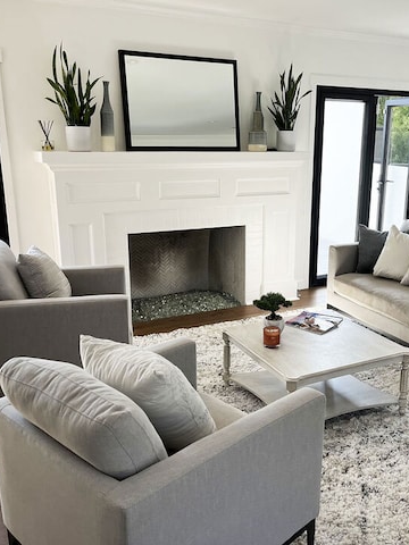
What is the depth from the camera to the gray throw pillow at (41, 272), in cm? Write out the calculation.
Edge pixels: (20, 277), (67, 277)
True size across the line of sight ≈ 25.2 cm
Size in pixels = 67 - 20 = 47 px
Focal length ≈ 550 px
Distance = focal length · true size / size in pixels = 550 · 25.2 / 47 = 294.9 cm
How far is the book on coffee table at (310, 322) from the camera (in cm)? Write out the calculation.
Edge pixels: (288, 318), (339, 325)
True size across the line of sight ≈ 30.9 cm
Size in pixels = √((339 - 288)² + (325 - 318)²) = 51 px
Distance = focal length · true size / size in pixels = 550 · 30.9 / 51 = 333.2 cm
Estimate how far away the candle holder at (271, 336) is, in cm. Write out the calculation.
Edge pixels: (271, 326), (271, 348)
True size across the line of sight ≈ 12.1 cm
Size in pixels = 348 - 326 = 22 px
Distance = focal length · true size / size in pixels = 550 · 12.1 / 22 = 302.5 cm
